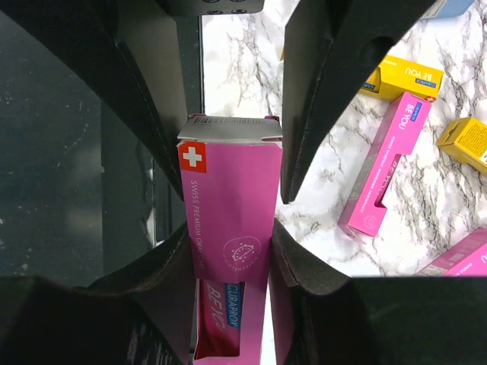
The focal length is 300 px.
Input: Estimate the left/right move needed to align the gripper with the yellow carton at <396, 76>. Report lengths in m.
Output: 0.171 metres right
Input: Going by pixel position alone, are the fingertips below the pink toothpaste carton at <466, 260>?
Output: no
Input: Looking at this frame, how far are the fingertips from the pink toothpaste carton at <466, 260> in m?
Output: 0.284 metres
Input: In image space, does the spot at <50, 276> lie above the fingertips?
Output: no
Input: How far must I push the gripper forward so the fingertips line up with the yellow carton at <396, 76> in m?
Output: 0.213 metres
